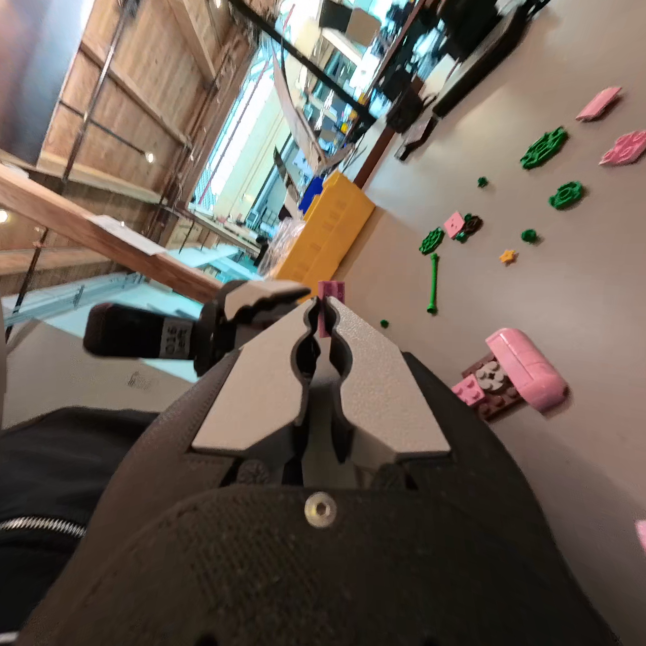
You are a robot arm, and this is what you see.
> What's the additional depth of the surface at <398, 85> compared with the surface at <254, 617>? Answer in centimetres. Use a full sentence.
From the camera, the surface at <398, 85> is more distant than the surface at <254, 617> by 56.3 cm.
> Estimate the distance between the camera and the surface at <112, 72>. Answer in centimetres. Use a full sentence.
The surface at <112, 72> sits 296.7 cm from the camera.
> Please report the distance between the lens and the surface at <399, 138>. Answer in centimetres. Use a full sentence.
The range from the camera to the surface at <399, 138> is 65.1 cm.
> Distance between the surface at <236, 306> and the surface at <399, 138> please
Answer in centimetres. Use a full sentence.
The surface at <399, 138> lies at a distance from the surface at <236, 306> of about 66.1 cm.
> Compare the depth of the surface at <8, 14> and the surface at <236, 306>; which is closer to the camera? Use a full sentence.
Of the surface at <8, 14> and the surface at <236, 306>, the shallower in depth is the surface at <236, 306>.
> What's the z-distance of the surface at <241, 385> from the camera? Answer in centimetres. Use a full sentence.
Seen from the camera, the surface at <241, 385> lies at a depth of 8.1 cm.
